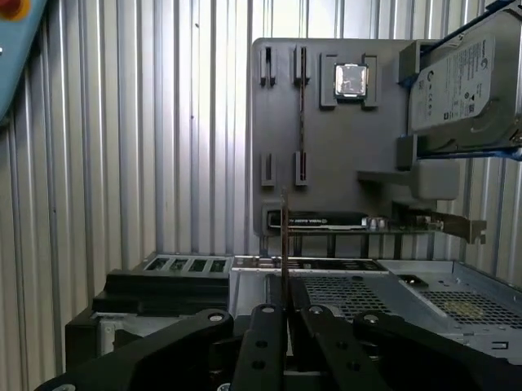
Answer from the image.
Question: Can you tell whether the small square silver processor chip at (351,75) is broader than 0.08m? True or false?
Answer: False.

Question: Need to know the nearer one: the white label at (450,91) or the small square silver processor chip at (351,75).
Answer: Looks like the white label.

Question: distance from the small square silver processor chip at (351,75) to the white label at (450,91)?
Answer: About 0.098m.

